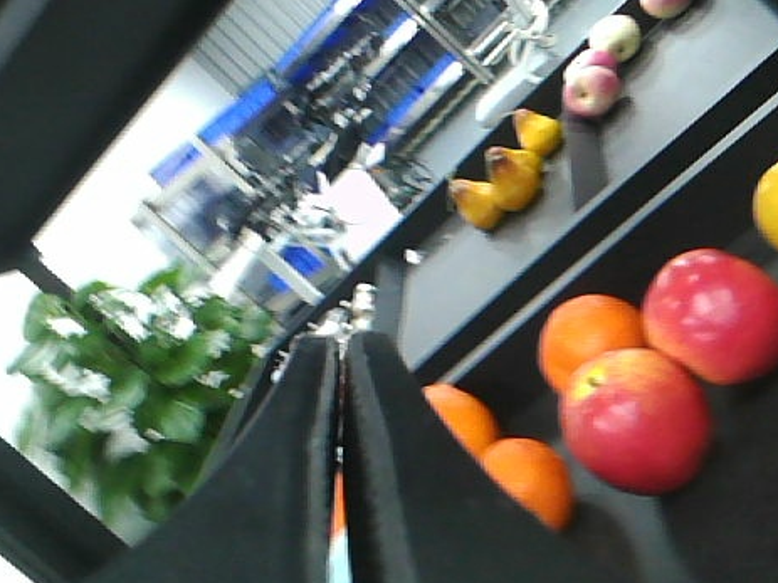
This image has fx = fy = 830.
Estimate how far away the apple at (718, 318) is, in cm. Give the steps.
Actual size ≈ 8.3 cm
Opposite edges: (687, 367), (753, 264)
Size in pixels = √((753 - 687)² + (367 - 264)²) = 122 px
Depth = focal length × actual size / size in pixels = 830 × 8.3 / 122 = 56.5 cm
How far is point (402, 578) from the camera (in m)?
0.064
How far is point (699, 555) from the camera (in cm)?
51.5
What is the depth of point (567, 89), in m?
1.331
